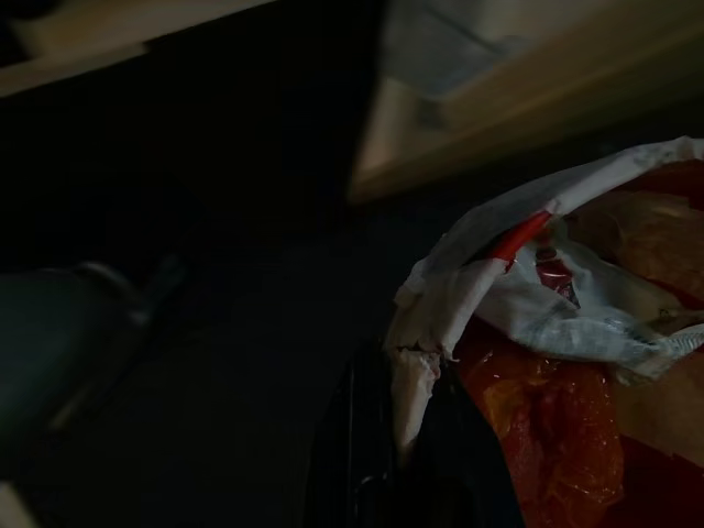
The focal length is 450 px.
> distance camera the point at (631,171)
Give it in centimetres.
8.7 cm.
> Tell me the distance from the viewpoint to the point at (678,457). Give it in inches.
5.1 in.
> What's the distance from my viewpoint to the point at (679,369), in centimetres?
14.2 cm.
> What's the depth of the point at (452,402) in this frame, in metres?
0.072 m.
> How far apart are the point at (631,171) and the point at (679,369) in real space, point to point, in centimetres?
9.0 cm.
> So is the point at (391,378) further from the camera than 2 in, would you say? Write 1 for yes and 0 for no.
1
